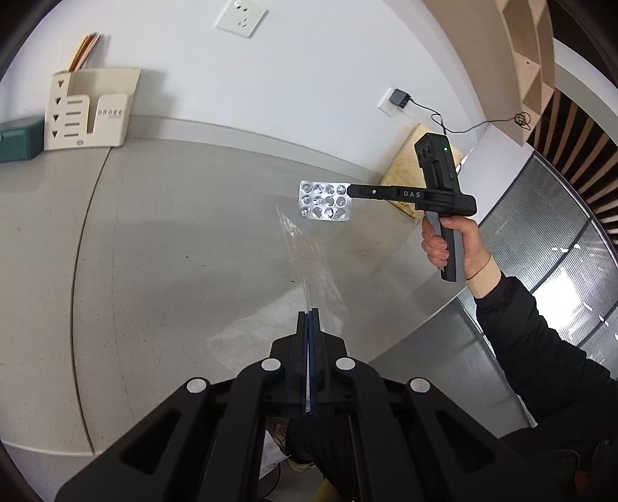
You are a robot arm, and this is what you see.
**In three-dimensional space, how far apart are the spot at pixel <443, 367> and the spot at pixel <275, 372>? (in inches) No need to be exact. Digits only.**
77

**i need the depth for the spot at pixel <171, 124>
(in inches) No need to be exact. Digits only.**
15

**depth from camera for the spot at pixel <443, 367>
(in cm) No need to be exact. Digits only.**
149

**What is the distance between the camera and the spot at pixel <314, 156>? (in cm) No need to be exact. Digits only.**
67

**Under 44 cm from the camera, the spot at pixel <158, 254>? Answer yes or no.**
yes

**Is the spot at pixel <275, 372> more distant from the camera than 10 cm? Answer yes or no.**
no

